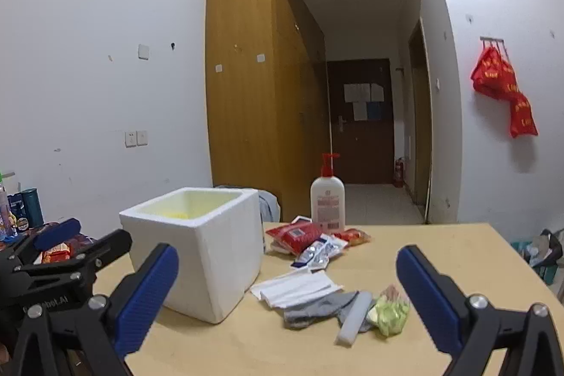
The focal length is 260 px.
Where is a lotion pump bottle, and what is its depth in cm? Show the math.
Pixel: (327, 198)
Edge pixels: (310, 192), (344, 191)
Apparent size = sqrt((344 - 310)**2 + (192 - 191)**2) = 34 px
Physical size ~ 8.2 cm
Depth = focal length * physical size / apparent size = 260 * 8.2 / 34 = 62.7 cm
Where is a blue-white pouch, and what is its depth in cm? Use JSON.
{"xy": [317, 252], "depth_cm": 50.6}
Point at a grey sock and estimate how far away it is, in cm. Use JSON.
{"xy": [320, 307], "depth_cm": 35.0}
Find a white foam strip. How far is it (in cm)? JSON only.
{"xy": [354, 318], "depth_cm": 30.4}
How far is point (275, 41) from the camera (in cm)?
182.3
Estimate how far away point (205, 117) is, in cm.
200.6
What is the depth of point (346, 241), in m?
0.546
